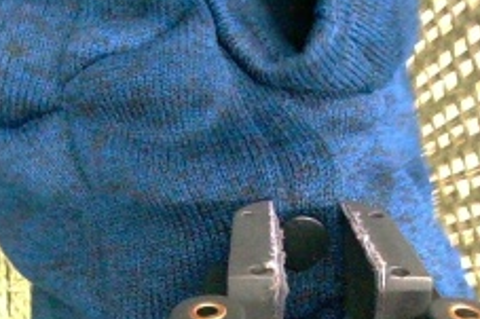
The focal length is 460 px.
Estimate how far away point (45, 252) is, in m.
0.096
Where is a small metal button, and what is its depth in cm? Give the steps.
Position in the image: (307, 239)
Edge pixels: (304, 216), (309, 266)
Apparent size = sqrt((309 - 304)**2 + (266 - 216)**2) = 50 px
Actual size ~ 1.1 cm
Distance = focal length * actual size / apparent size = 460 * 1.1 / 50 = 10.1 cm
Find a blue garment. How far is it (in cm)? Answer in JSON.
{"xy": [163, 89], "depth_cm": 9.2}
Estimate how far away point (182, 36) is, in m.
0.095
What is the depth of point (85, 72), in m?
0.093
